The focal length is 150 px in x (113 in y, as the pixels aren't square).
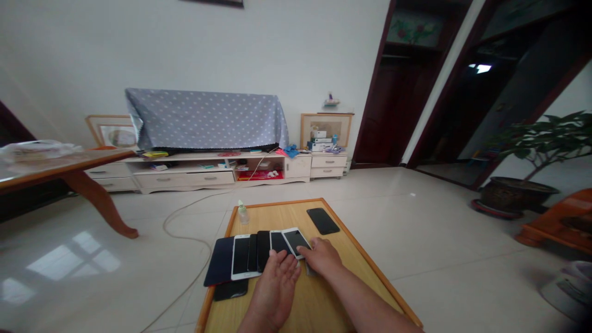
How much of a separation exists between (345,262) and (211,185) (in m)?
1.71

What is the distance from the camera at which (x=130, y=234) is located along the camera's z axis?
1124 mm

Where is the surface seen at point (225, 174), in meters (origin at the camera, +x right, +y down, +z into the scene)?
(-0.821, 0.059, 1.673)

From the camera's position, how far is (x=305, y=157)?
5.655 ft

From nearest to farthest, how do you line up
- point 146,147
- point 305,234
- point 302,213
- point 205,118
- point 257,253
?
point 257,253
point 305,234
point 302,213
point 205,118
point 146,147

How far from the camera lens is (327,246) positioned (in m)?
0.39

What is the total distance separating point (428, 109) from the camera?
2.09m

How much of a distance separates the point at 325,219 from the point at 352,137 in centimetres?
195.5

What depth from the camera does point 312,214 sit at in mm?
631

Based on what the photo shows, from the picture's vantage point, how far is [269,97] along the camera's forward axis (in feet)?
4.84

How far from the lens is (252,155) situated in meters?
1.69

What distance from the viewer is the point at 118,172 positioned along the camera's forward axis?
162.5 cm

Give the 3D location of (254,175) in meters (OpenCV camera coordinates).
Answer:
(-0.549, 0.076, 1.888)

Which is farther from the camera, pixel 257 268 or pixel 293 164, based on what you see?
pixel 293 164

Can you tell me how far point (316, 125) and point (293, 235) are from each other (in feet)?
6.20

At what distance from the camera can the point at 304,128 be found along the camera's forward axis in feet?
6.25

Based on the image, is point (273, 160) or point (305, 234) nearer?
point (305, 234)

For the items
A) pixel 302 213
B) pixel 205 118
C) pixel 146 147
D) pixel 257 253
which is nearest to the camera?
pixel 257 253

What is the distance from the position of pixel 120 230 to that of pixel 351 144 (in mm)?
2673

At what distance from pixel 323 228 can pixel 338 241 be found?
75 millimetres

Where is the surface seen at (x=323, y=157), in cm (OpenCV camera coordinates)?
(30.9, -21.5, 177.7)

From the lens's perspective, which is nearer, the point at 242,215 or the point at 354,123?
the point at 242,215

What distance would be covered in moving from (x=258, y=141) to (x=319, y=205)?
1.30m
